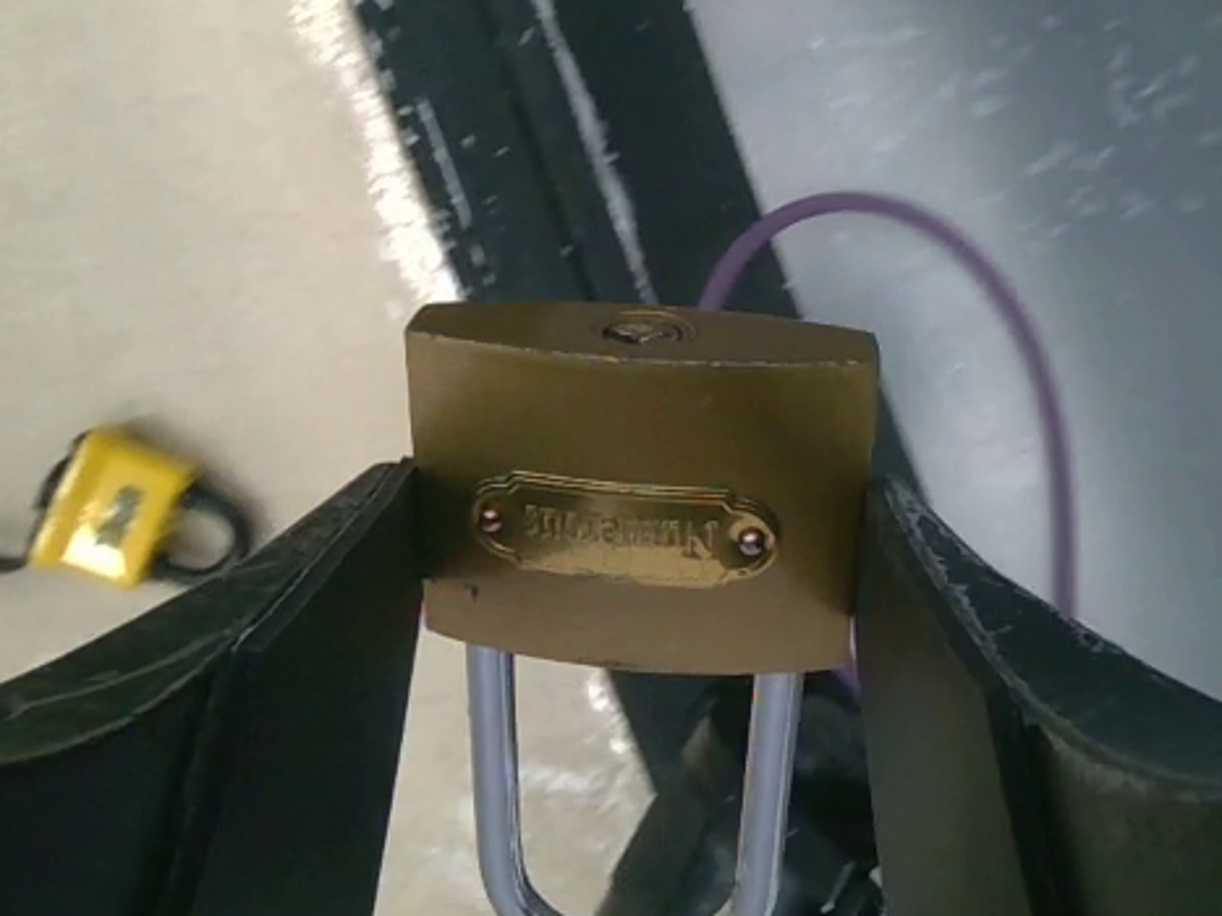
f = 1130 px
Would the brass padlock located at 639,435 go between two walls 22mm apart? Answer yes or no.
Answer: no
Estimate depth: the brass padlock located at 639,435. [mm]
Answer: I'd say 132mm.
